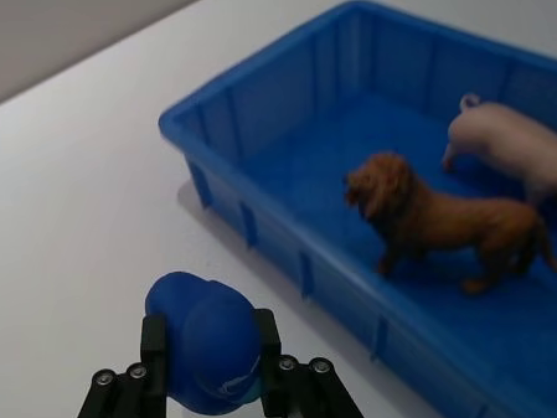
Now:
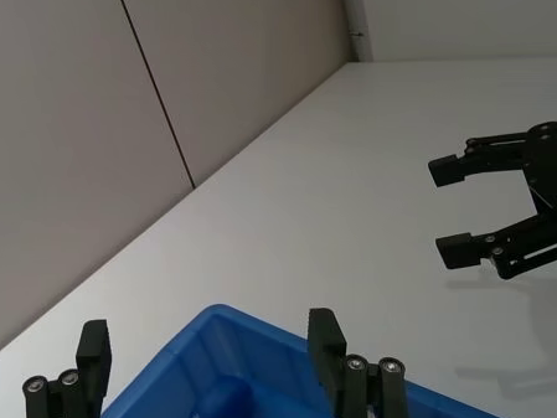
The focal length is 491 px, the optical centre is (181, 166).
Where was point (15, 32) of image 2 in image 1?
out of view
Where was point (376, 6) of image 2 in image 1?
out of view
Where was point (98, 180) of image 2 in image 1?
out of view
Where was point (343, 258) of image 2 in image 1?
[483, 13]
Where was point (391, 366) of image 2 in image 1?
on the gripper
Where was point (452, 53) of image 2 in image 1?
out of view
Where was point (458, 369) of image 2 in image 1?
out of view
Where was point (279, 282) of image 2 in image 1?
hidden
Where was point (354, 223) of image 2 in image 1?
out of view
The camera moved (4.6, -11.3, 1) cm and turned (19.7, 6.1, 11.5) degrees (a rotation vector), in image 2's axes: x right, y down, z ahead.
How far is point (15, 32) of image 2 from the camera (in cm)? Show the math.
Match in image 1: out of view, so can't triangulate
Depth by eye ≈ 48.0 cm
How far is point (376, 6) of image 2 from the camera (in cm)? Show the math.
Match in image 1: out of view, so can't triangulate
Depth by eye ≈ 80.5 cm
